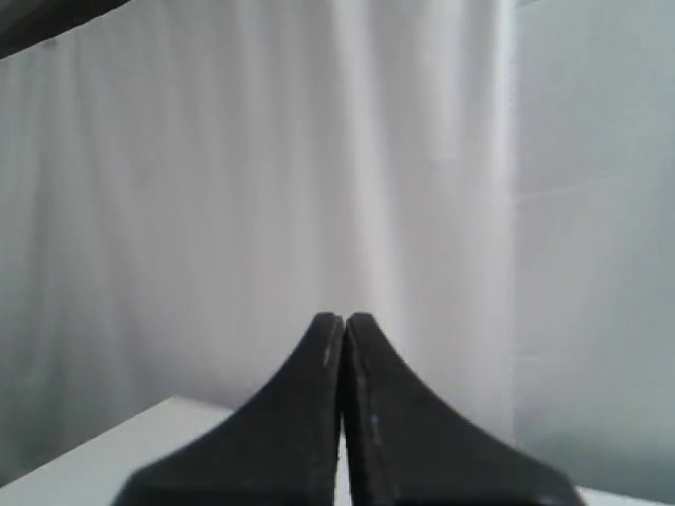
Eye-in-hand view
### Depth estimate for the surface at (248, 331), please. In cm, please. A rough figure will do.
106 cm.

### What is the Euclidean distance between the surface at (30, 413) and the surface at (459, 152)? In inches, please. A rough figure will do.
Roughly 62 in.

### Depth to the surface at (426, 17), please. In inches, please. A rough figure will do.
About 31 in.

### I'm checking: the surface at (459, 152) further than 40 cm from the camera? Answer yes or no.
Yes.

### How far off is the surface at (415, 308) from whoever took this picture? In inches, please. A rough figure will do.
Close to 35 in.

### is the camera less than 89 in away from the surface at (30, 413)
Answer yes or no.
Yes.

